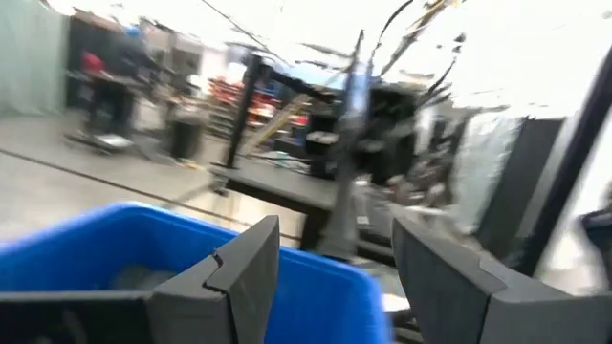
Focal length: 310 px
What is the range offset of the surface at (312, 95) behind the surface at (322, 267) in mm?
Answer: 662 mm.
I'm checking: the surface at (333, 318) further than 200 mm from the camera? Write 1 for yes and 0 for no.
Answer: 1
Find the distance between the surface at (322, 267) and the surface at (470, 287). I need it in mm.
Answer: 389 mm.
